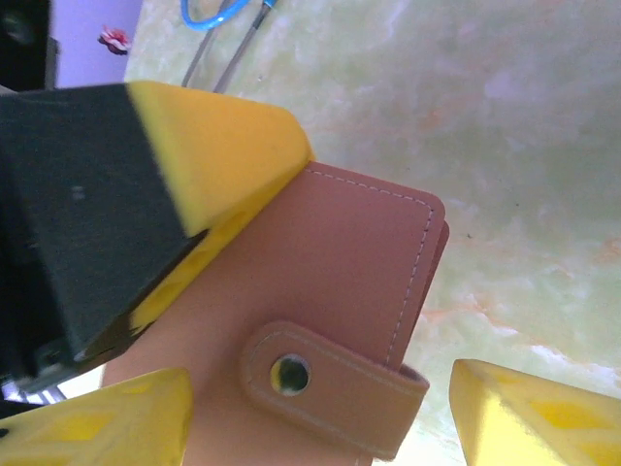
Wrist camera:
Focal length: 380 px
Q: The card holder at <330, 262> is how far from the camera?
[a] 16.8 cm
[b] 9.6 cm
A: b
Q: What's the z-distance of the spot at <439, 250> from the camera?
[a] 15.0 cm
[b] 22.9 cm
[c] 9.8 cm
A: c
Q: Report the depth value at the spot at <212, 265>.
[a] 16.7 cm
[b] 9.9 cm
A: b
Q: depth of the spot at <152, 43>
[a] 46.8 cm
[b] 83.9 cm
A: a
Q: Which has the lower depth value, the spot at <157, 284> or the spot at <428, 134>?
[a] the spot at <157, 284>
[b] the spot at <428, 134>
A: a
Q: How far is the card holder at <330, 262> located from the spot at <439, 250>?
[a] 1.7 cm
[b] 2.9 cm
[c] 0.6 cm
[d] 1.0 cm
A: b
